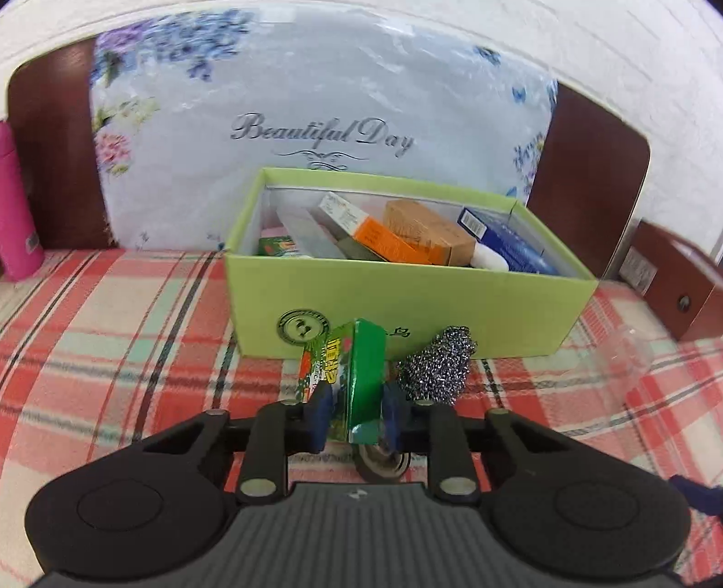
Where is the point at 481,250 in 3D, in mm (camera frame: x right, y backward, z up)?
(95, -258, 35)

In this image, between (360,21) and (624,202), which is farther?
(624,202)

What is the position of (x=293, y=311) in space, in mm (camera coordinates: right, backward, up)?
(-42, -208, -11)

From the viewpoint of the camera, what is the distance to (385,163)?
1.030 ft

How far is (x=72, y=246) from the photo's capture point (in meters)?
0.308

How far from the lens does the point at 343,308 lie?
21.0 cm

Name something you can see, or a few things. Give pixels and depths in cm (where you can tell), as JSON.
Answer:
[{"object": "small green printed carton", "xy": [362, 371], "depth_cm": 14.8}, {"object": "lime-green cardboard box", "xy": [408, 307], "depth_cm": 21.5}, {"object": "steel wool scourer", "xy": [435, 367], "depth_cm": 20.5}, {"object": "pink bottle", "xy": [15, 202]}, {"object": "plastic-wrapped floral pillow", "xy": [316, 110], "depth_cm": 27.5}]

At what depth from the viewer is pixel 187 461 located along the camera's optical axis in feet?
0.204

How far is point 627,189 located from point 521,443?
0.480m

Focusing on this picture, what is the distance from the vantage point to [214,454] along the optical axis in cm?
7.4

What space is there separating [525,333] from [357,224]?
157 mm

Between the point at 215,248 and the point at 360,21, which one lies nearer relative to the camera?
the point at 360,21

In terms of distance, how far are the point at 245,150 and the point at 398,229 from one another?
16.2cm

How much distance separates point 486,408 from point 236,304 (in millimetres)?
189

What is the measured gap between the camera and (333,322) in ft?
0.712

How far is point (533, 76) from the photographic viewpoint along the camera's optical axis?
0.267 metres

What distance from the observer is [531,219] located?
315mm

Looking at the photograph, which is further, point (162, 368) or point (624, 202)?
point (624, 202)
